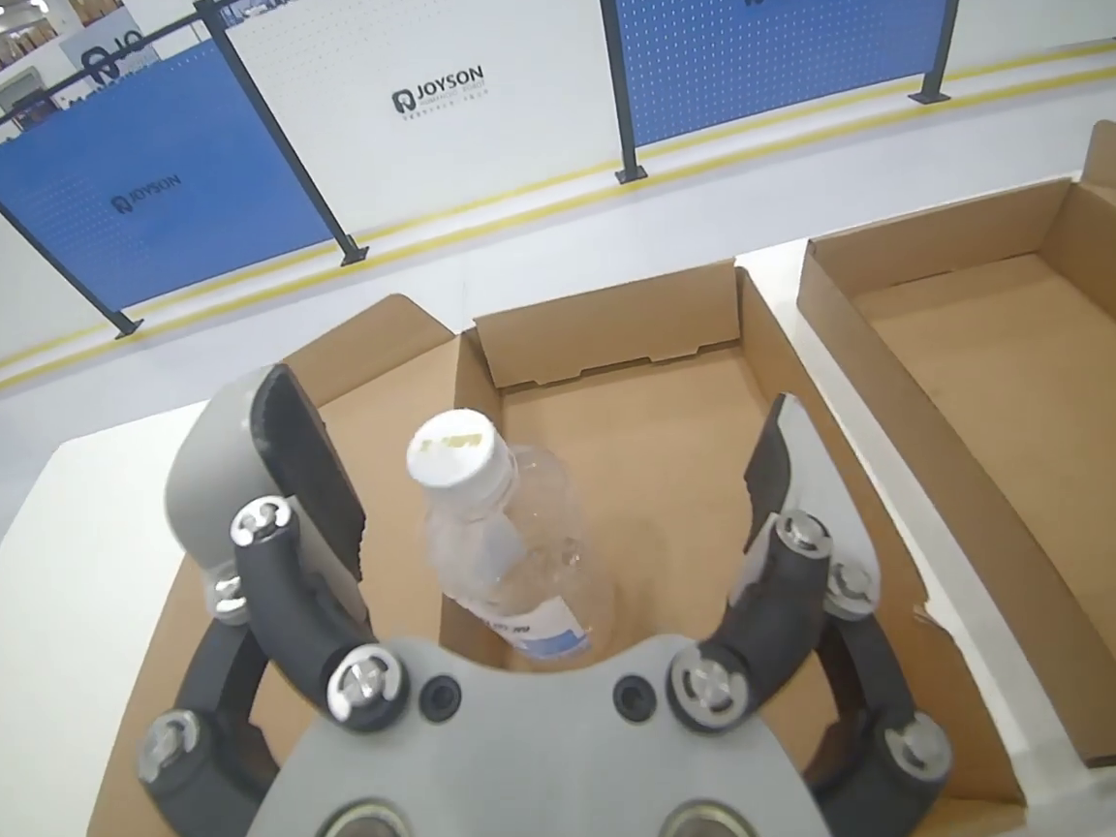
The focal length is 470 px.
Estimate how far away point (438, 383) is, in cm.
34.0
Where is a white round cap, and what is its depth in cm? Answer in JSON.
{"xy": [457, 458], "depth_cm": 14.0}
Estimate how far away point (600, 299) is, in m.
0.351
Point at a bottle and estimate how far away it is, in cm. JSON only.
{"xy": [505, 537], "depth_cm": 15.7}
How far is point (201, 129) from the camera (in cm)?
194.2
